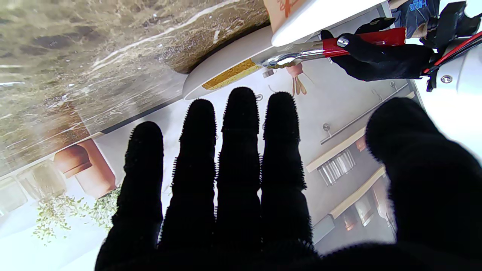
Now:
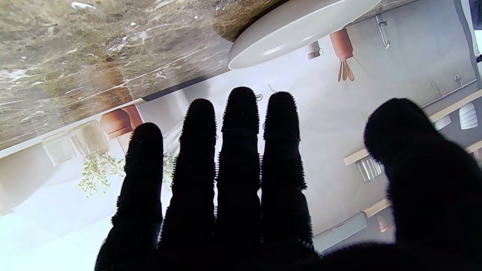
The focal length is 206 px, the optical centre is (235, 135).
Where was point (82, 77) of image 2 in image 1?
[24, 131]
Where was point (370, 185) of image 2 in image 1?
[333, 188]
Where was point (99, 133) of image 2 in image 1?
[54, 173]
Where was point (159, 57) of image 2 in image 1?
[108, 100]
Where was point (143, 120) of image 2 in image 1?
[102, 154]
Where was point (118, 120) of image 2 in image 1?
[75, 156]
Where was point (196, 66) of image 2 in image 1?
[152, 99]
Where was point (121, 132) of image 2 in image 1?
[79, 169]
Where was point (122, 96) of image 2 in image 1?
[75, 136]
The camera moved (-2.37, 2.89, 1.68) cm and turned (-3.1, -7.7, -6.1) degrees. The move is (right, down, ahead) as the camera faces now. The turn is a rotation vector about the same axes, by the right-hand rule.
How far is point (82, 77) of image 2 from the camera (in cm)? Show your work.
Same point in image 1: (24, 131)
Lens distortion: small
Without the rotation = (24, 131) rotated by (3.1, 7.7, 6.1) degrees = (75, 102)
Parallax in y = 102 - 77 = 25 px
Pixels from centre = 102 - 135 = -33 px
Depth = (focal length * move down - pixels from centre * move ahead) / parallax = (206 * 2.89 - (-33) * 1.68) / 25 = (595.34 - (-55.44)) / 25 = 650.78 / 25 = 26.0 cm
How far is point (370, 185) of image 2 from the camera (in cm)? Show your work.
Same point in image 1: (333, 188)
Lens distortion: small
Without the rotation = (333, 188) rotated by (3.1, 7.7, 6.1) degrees = (361, 192)
Parallax in x = 361 - 370 = -9 px, too small to triangulate
Estimated depth: about 72.6 cm
